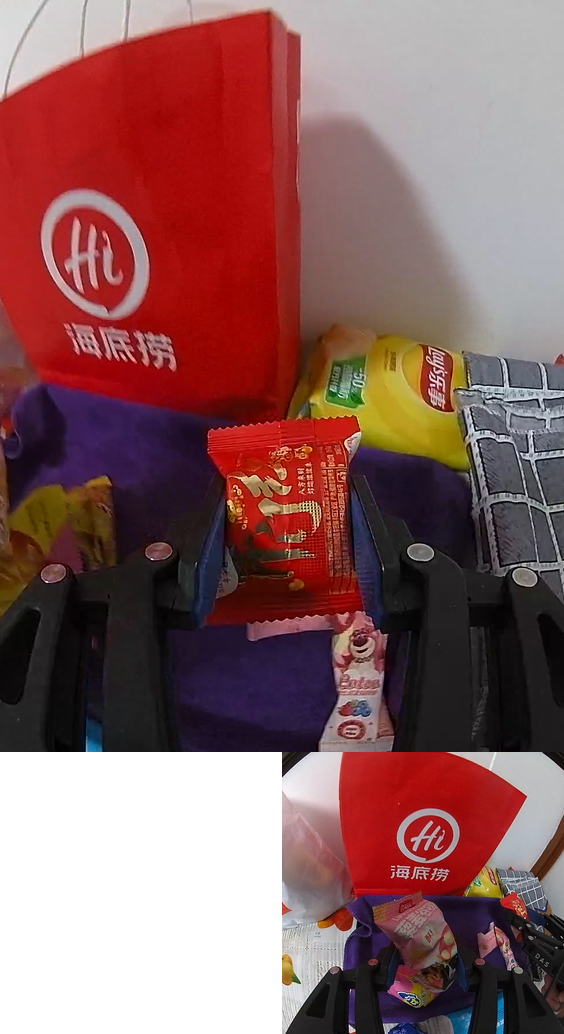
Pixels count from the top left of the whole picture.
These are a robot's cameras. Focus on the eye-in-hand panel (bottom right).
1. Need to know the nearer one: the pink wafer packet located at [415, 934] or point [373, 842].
The pink wafer packet located at [415, 934], by the look of it.
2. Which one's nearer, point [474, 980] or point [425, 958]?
The nearer one is point [474, 980].
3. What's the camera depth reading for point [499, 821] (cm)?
Maybe 14.5 cm.
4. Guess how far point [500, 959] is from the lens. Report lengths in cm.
Somewhere near 22.7 cm.
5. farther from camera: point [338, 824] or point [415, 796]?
Point [338, 824], it's more distant.
